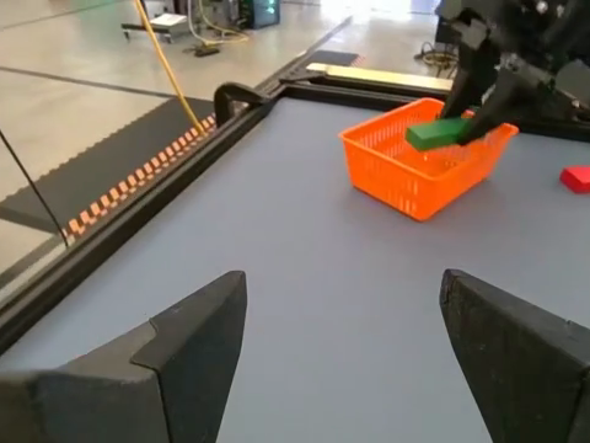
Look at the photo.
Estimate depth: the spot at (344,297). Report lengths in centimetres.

30.0 centimetres from the camera.

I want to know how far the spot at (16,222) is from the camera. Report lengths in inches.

Around 73.5 inches.

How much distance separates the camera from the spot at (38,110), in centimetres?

It's about 284.9 centimetres away.

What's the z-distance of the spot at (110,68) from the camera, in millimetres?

It's about 3531 millimetres away.

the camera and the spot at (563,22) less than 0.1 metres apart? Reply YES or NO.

NO

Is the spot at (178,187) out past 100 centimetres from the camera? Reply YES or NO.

NO

